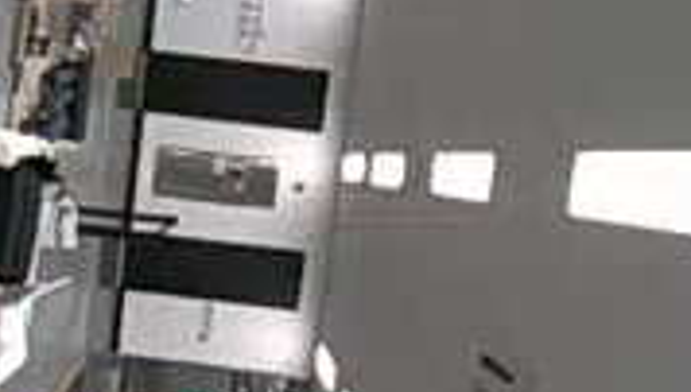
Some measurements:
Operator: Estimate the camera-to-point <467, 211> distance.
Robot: 5.0 m
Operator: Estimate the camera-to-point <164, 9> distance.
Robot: 8.9 m
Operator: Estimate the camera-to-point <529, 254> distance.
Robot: 4.1 m
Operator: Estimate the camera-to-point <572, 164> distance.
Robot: 3.8 m
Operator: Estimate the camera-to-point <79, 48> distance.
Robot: 5.4 m
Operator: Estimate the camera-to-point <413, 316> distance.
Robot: 5.8 m
